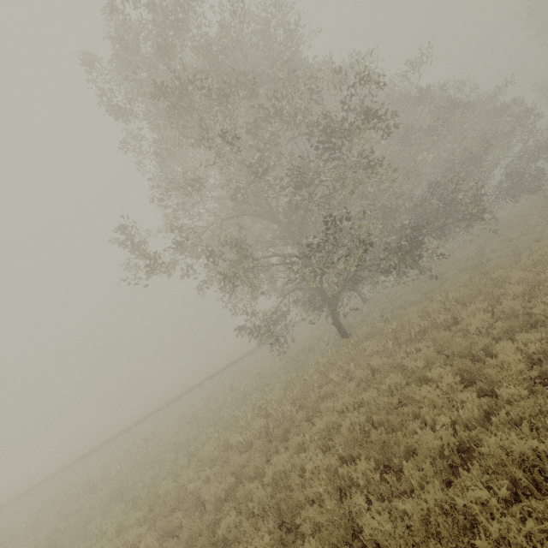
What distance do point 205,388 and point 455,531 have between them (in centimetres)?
2349

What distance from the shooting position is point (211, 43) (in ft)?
32.7

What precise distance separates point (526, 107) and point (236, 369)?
29377 millimetres

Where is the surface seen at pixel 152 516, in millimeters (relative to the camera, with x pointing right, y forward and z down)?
(-3541, 8008, 7094)

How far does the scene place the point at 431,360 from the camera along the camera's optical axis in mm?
7664

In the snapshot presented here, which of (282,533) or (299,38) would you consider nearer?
(282,533)

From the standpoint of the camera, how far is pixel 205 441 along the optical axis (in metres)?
11.7

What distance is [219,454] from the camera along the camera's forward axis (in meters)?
9.89

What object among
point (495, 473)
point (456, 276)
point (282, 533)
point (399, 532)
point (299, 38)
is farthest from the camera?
point (456, 276)

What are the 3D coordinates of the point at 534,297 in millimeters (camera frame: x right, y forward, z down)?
(7858, 8258, 710)

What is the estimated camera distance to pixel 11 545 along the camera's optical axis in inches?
449

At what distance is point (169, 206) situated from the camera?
13031 mm

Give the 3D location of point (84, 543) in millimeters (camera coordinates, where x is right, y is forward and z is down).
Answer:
(-5889, 8508, 8362)

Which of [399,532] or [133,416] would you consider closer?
[399,532]

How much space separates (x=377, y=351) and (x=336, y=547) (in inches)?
298

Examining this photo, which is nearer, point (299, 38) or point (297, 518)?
point (297, 518)

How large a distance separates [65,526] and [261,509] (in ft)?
37.2

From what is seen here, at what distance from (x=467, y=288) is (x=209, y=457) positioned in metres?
11.9

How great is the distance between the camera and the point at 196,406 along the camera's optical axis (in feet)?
62.6

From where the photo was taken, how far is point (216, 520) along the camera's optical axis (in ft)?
21.6

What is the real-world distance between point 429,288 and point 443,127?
9896 mm

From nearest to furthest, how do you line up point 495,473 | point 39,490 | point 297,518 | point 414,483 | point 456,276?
point 495,473 → point 414,483 → point 297,518 → point 456,276 → point 39,490

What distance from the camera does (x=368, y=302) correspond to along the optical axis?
1911 centimetres
